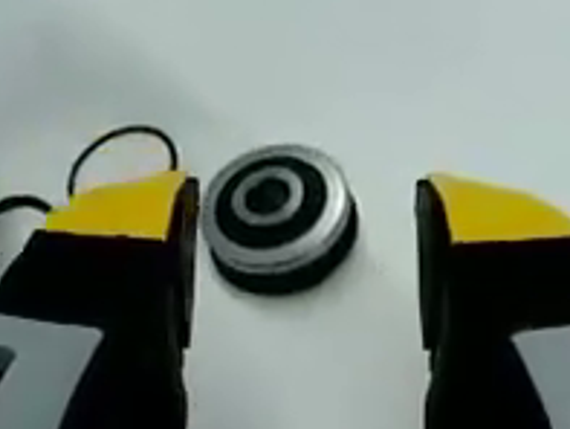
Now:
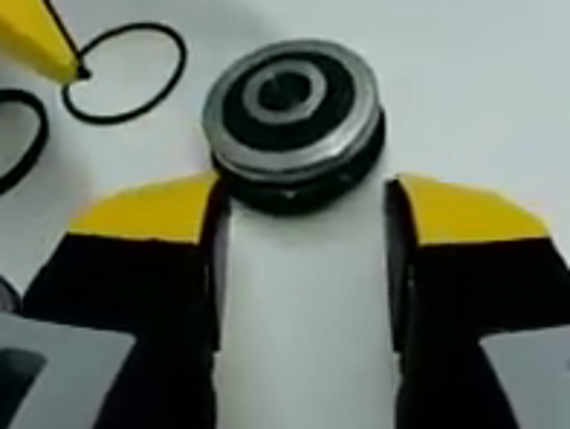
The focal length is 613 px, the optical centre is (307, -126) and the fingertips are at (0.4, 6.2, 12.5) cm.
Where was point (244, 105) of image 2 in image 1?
[233, 208]
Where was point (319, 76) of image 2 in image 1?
[296, 180]
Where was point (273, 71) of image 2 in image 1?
[257, 177]
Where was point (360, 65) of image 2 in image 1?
[330, 164]
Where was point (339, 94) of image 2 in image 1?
[314, 196]
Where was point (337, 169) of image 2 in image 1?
[318, 259]
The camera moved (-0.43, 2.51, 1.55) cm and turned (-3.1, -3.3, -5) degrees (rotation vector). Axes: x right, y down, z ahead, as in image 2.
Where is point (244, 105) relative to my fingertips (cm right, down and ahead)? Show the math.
In image 1: (233, 208)
Lens distortion: too large to triangulate
Estimated depth ≈ 13.3 cm
Right of the camera ≈ -1.4 cm
Down from the camera ≈ 5.3 cm
Offset = (right, down, depth) - fingertips = (-1.4, 5.3, 13.3) - (0.4, 6.2, 12.5) = (-1.8, -0.9, 0.8) cm
Between the fingers? maybe
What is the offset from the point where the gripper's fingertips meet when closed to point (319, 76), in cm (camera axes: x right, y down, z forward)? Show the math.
In image 1: (296, 180)
Lens distortion: too large to triangulate
Estimated depth ≈ 13.5 cm
Right of the camera ≈ 0.3 cm
Down from the camera ≈ 4.6 cm
Offset = (right, down, depth) - fingertips = (0.3, 4.6, 13.5) - (0.4, 6.2, 12.5) = (-0.1, -1.6, 1.0) cm
Between the fingers? maybe
